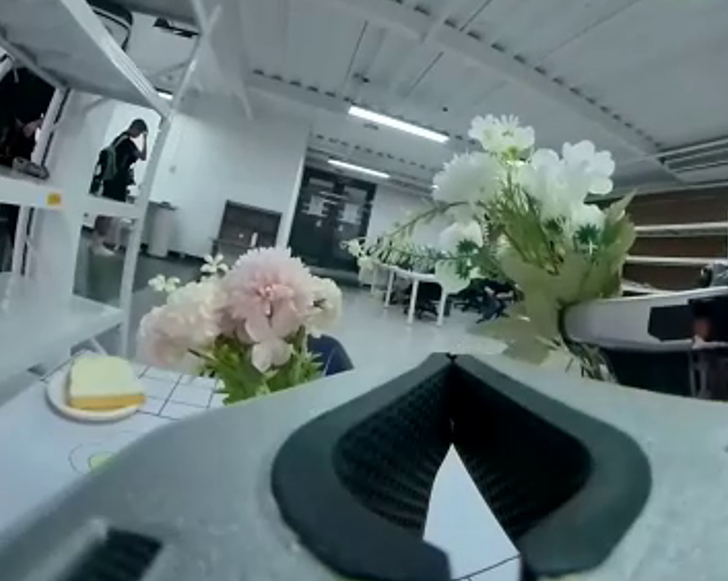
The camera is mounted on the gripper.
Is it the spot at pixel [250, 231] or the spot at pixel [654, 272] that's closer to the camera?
The spot at pixel [654, 272]
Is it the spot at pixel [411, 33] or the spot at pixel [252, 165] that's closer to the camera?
The spot at pixel [411, 33]
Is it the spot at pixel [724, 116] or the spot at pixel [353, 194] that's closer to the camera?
The spot at pixel [724, 116]
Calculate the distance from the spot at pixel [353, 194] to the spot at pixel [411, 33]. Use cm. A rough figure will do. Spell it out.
Three hundred twenty-four centimetres
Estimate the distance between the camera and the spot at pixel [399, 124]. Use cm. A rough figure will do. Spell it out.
Three hundred fourteen centimetres
